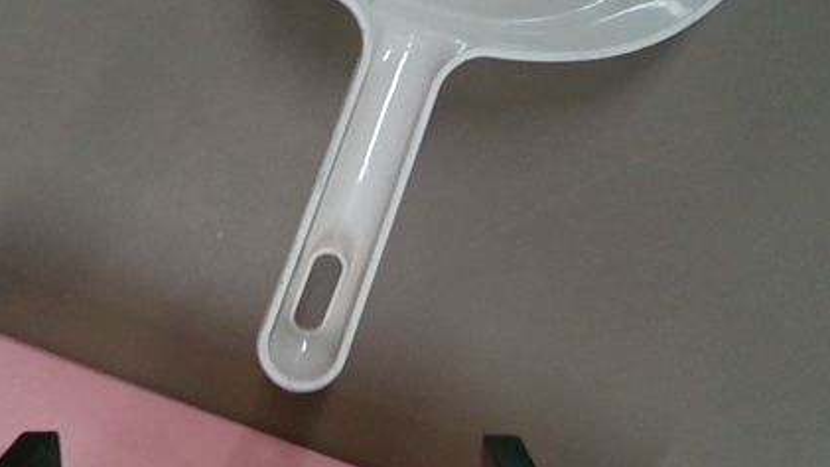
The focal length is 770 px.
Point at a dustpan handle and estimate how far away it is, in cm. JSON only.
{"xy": [326, 316], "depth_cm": 27.0}
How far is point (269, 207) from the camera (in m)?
0.341
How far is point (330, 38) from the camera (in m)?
0.324
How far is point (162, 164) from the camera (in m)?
0.338
